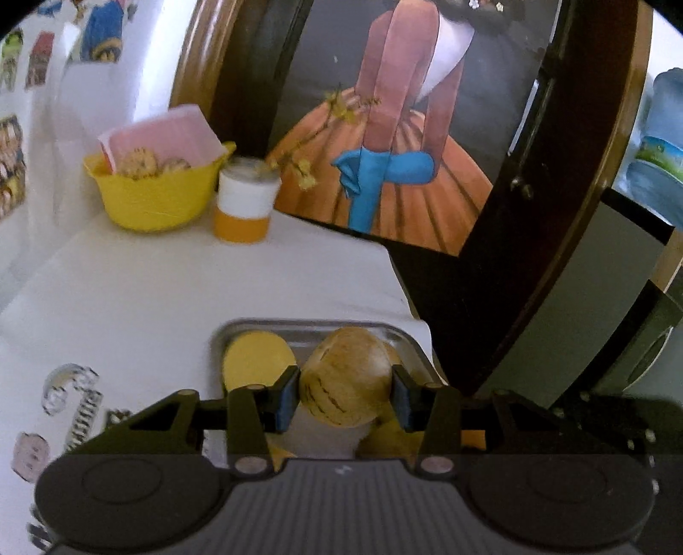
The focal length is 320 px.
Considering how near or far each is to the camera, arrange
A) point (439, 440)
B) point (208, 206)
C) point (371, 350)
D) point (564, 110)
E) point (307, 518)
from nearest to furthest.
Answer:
point (307, 518), point (439, 440), point (371, 350), point (208, 206), point (564, 110)

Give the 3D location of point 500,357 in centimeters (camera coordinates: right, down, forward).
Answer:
(44.6, 17.7, 81.8)

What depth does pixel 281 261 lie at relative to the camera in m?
0.408

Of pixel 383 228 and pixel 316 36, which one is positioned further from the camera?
pixel 383 228

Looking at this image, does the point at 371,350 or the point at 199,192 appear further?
the point at 199,192

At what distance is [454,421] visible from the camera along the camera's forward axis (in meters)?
0.079

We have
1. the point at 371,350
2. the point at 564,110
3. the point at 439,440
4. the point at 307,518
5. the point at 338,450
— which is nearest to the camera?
the point at 307,518

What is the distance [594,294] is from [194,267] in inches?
30.29

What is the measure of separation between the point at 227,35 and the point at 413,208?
602 mm

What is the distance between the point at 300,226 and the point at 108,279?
318mm

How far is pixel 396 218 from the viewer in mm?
802

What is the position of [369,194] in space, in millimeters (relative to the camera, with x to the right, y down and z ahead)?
(62, -250, 757)

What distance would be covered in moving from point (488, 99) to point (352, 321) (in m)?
0.698

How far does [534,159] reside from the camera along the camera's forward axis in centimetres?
71.8

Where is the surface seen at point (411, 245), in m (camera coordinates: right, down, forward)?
(0.187, -0.139, 0.858)

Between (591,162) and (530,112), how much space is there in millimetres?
220

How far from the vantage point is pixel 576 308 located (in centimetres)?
59.6

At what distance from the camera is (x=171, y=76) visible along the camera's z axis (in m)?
0.364

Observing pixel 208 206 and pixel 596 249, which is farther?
pixel 596 249

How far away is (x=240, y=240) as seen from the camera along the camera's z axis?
401 mm

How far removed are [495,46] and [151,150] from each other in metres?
0.792

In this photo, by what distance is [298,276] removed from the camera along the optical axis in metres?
0.394

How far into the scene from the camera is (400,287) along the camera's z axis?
0.454m
